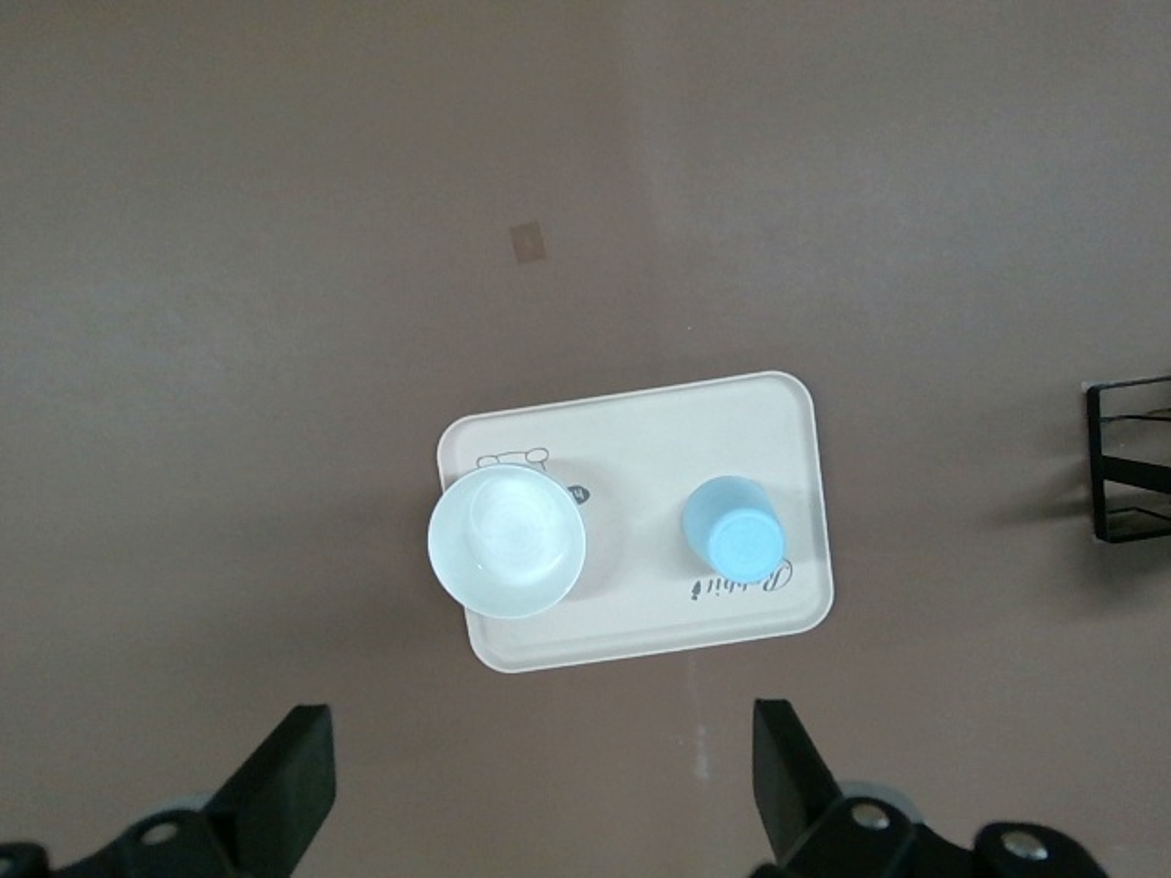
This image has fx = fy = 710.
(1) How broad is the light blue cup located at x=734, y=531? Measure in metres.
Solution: Measured across, the light blue cup located at x=734, y=531 comes to 0.06 metres.
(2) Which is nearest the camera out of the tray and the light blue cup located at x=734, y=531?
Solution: When the tray and the light blue cup located at x=734, y=531 are compared by distance to the camera, the closer is the light blue cup.
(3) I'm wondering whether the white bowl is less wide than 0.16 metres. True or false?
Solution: true
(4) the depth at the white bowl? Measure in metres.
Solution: The camera depth at the white bowl is 0.57 metres.
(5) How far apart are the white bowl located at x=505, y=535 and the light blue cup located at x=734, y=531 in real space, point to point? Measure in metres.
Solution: The white bowl located at x=505, y=535 and the light blue cup located at x=734, y=531 sit about 0.19 metres from each other.
